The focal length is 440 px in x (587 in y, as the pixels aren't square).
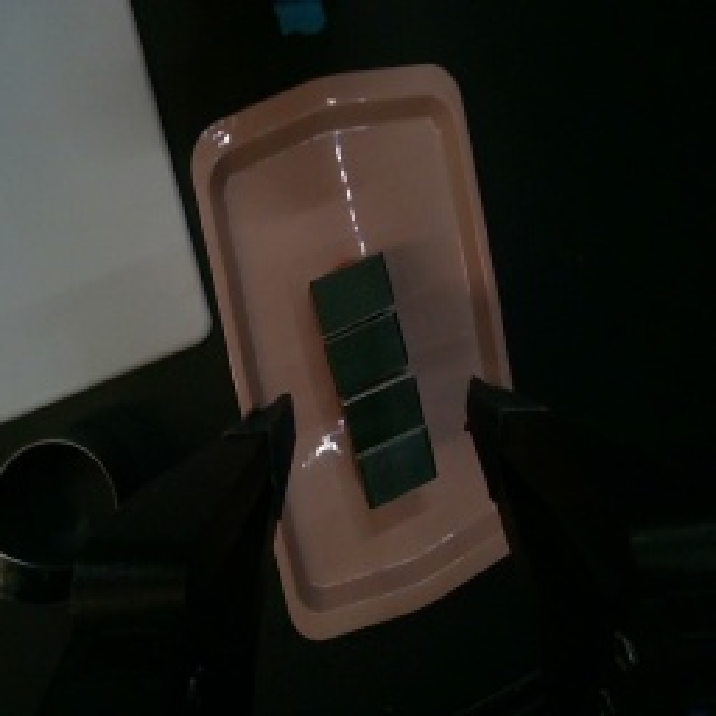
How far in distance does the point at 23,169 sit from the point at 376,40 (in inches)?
7.73

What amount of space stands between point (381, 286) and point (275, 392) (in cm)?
7.7

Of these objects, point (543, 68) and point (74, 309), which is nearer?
point (74, 309)

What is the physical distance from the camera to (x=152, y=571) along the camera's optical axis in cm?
7.1

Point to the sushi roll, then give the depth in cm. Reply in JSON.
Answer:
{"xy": [373, 384], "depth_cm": 22.2}

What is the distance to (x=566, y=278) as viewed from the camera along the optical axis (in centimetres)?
28.0

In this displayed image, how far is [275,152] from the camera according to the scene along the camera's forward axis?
244mm

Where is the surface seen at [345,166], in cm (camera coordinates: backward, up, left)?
(-25.2, 8.3, 0.9)

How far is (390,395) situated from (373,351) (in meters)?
0.019

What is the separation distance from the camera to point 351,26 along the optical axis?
251 mm

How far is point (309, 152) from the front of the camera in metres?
0.248

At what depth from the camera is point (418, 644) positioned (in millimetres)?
268

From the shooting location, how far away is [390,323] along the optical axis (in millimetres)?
223

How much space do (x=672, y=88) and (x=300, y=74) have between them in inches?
9.76

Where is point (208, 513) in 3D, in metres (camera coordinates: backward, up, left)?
(-0.080, -0.021, 0.028)

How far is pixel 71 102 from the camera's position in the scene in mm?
226

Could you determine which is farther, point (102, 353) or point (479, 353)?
point (479, 353)

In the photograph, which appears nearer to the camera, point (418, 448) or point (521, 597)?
point (418, 448)

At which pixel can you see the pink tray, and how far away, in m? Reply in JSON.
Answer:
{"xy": [275, 225], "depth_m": 0.246}
